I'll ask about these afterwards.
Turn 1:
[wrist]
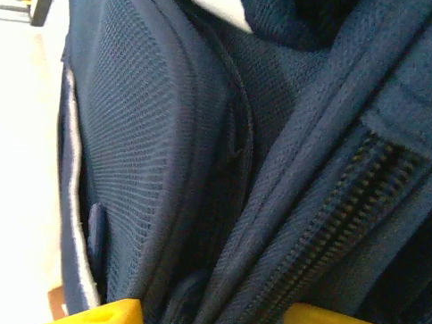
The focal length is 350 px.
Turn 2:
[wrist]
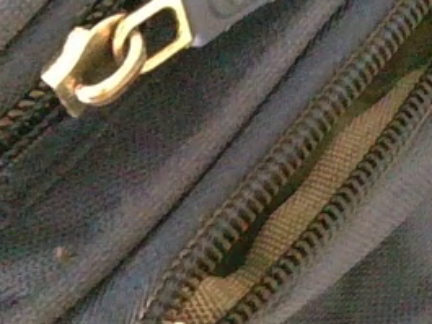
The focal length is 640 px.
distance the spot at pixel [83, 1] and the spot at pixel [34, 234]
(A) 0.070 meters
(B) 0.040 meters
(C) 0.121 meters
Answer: (B) 0.040 meters
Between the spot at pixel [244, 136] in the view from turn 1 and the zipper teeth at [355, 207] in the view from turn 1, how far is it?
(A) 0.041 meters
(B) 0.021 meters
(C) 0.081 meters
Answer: (A) 0.041 meters
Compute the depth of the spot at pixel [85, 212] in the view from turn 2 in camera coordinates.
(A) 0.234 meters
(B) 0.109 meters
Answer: (B) 0.109 meters
